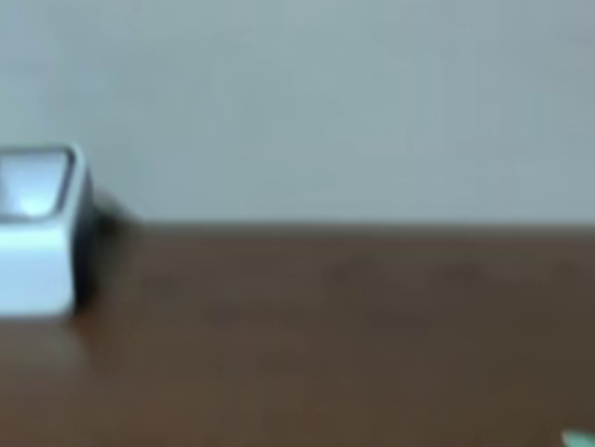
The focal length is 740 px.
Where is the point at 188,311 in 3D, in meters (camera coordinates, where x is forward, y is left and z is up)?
(0.509, 0.077, -0.061)

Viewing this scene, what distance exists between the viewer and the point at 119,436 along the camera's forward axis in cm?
38.9

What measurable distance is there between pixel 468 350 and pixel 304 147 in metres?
0.219

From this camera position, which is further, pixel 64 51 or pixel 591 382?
pixel 64 51

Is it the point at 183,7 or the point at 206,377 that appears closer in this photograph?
the point at 206,377

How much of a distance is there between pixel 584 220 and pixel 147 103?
367 mm

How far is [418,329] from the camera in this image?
489 mm

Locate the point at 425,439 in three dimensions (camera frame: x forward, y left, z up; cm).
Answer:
(39.1, -6.6, -11.4)

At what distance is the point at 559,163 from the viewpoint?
23.69 inches

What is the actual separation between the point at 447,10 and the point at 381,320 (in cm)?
23.2

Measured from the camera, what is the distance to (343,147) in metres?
0.601

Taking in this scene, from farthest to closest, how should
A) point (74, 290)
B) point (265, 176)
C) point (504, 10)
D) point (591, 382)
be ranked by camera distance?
point (265, 176) → point (504, 10) → point (74, 290) → point (591, 382)

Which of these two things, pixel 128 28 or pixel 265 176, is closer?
pixel 128 28

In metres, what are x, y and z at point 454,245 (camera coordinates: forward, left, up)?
(0.605, -0.124, -0.018)

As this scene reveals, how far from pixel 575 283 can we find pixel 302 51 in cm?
26.2

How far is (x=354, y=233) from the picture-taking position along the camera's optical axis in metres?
0.623

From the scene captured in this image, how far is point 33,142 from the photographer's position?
60.7 cm

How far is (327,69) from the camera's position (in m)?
0.575

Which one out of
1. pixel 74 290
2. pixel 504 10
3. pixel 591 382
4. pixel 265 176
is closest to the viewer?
pixel 591 382

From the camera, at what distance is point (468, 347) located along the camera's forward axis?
0.470 metres

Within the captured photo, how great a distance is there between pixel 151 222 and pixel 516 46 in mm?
324

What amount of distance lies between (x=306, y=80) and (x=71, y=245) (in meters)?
0.222

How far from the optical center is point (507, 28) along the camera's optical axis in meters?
0.560
